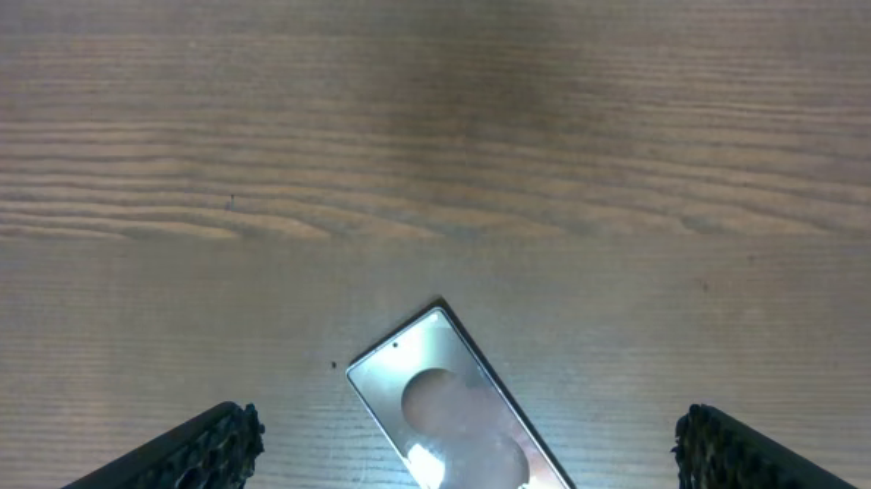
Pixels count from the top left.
[request] How much farther forward along the approach axis is the phone seen at (492, 482) than the fingertips? Report lengths in m.
[reply] Approximately 0.141 meters.
[request] The phone seen at (492, 482): left or right of the hand?
[reply] Going by the photo, right.
